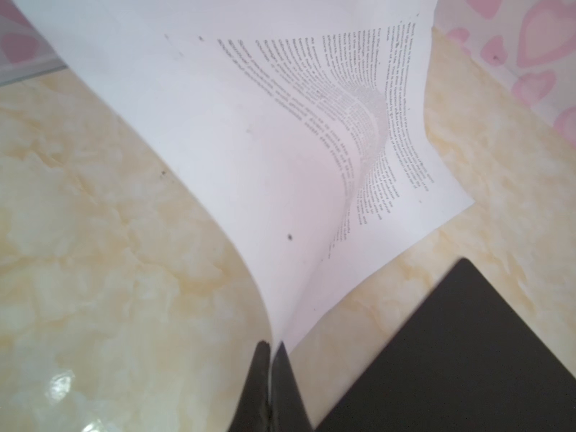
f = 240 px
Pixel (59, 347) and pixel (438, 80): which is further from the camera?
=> pixel (438, 80)
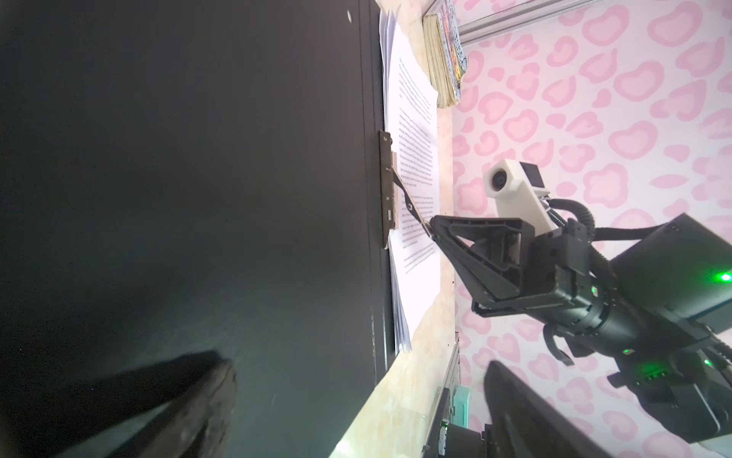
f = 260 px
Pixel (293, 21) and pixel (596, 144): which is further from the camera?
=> pixel (596, 144)
